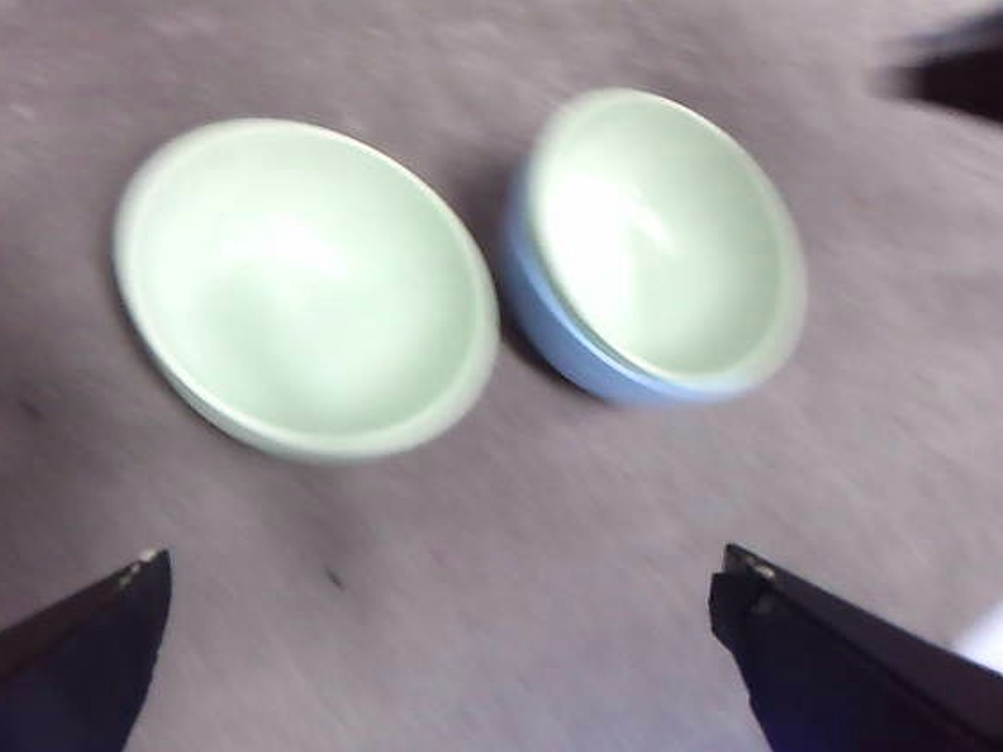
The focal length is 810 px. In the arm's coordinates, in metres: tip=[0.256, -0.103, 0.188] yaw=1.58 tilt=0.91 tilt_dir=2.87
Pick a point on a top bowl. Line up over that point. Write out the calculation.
Top bowl: pixel (665, 237)
Going straight down, the gripper lands at: (271, 725)
Gap right in the picture ≈ 0.175 m
Gap up in the picture ≈ 0.244 m
Picture right, in the arm's axes = (cos(yaw), sin(yaw)) = (cos(1.58), sin(1.58)) = (-0.009, 1.000)
Picture up, in the arm's axes = (-sin(yaw), cos(yaw)) = (-1.000, -0.009)
Move = gap right * picture right + gap up * picture up = 0.175 * (-0.009, 1.000) + 0.244 * (-1.000, -0.009) = (-0.246, 0.173) m
New position = tip + move = (0.256, -0.103) + (-0.246, 0.173) = (0.010, 0.070) m
Length of the move = sqrt((-0.246)^2 + 0.173^2) = 0.301 m
Already lined up (within 0.02 m)? 0.301 >= 0.02, so no
